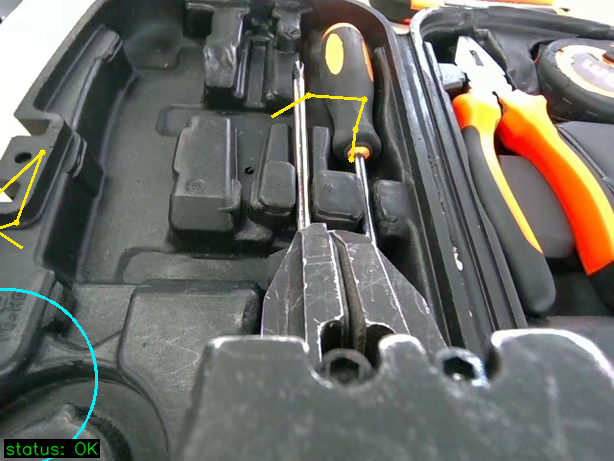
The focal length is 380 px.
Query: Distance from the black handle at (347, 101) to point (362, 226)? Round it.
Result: 0.06 m.
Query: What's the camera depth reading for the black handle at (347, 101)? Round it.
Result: 0.15 m.
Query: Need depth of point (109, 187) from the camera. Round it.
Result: 0.14 m.
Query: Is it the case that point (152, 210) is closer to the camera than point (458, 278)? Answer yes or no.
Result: No.
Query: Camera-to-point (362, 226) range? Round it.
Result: 0.12 m.
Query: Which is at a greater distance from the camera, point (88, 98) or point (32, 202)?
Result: Point (88, 98).
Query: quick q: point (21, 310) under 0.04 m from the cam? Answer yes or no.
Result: No.
